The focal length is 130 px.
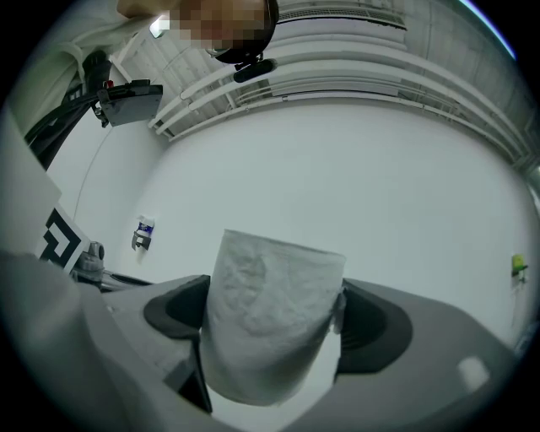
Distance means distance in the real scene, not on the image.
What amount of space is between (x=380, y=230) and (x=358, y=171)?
0.27 m

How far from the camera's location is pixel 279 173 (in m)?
0.60

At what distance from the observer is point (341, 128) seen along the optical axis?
61.6 centimetres

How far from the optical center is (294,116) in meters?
0.80

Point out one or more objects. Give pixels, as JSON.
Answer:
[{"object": "white toilet paper roll", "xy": [271, 317]}]

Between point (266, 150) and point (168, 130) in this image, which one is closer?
point (266, 150)

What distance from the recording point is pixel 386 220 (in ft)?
1.18

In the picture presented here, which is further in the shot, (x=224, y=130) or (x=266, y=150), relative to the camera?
(x=224, y=130)

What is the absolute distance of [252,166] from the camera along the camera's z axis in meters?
0.68

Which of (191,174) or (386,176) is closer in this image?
(386,176)

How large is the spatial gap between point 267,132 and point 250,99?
0.67m

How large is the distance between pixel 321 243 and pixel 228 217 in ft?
1.38

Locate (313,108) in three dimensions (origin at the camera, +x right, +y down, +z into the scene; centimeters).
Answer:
(33.3, -83.6, 79.6)

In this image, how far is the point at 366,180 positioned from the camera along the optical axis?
447 millimetres

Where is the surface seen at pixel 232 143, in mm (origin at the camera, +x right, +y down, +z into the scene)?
(-292, -546, 877)

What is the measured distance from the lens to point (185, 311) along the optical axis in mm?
48

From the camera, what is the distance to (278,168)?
2.025 feet

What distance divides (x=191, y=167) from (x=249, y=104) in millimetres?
842
